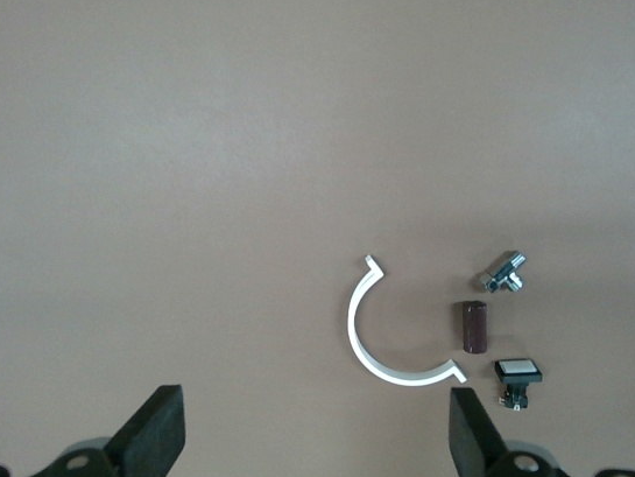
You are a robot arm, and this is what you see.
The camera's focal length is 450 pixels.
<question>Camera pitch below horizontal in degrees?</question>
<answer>80</answer>
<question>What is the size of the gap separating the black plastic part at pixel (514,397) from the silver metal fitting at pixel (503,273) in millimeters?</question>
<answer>84</answer>
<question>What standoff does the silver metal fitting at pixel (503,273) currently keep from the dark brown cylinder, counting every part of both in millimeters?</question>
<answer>17</answer>
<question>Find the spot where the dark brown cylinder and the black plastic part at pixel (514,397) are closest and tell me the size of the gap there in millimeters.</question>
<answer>31</answer>
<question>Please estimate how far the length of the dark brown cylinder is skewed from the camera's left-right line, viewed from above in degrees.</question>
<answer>87</answer>
